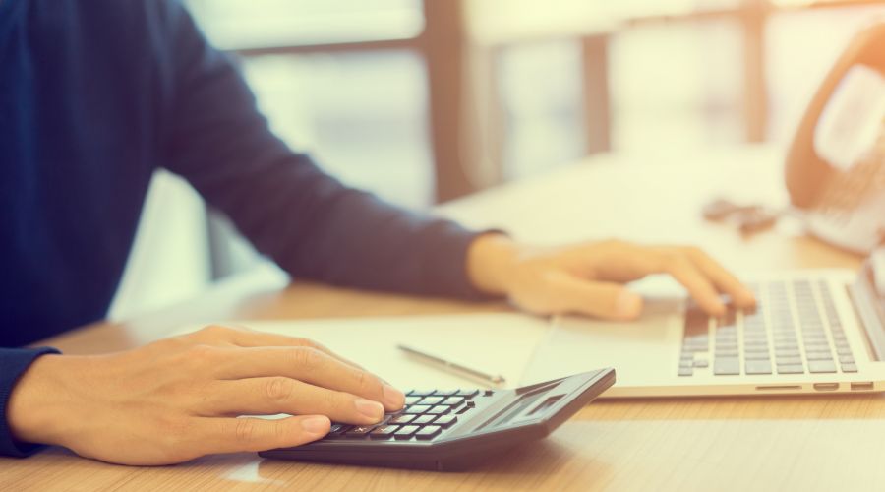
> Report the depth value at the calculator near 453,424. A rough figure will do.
Approximately 80 cm
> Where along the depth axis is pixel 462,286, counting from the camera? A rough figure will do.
Approximately 111 cm
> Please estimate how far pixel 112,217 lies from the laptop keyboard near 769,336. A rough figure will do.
Approximately 57 cm
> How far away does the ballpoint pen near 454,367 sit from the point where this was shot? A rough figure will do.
Approximately 93 cm
